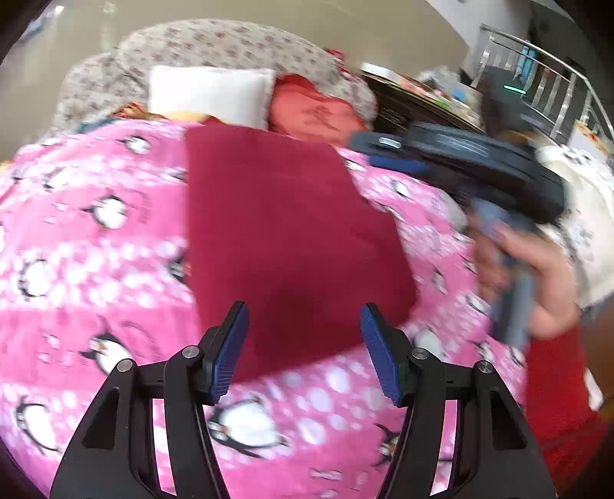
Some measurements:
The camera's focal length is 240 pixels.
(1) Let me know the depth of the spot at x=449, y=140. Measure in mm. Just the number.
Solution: 100
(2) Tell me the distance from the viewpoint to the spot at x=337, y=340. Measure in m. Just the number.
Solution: 0.186
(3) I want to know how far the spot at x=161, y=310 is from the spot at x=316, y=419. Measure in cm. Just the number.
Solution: 14.4
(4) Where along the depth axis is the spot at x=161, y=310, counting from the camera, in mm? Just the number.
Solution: 156
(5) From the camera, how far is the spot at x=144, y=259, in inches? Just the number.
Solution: 6.8
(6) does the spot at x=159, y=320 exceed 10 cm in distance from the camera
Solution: yes
